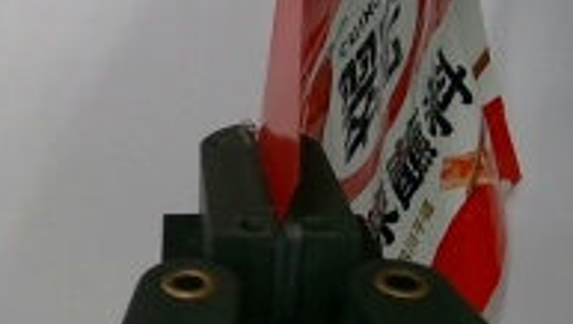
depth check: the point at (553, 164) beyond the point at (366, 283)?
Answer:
yes
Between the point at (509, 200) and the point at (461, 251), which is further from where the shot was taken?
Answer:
point at (509, 200)
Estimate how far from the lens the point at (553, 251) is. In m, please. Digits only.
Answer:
0.285
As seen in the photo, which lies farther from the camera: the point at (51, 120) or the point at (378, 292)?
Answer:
point at (51, 120)
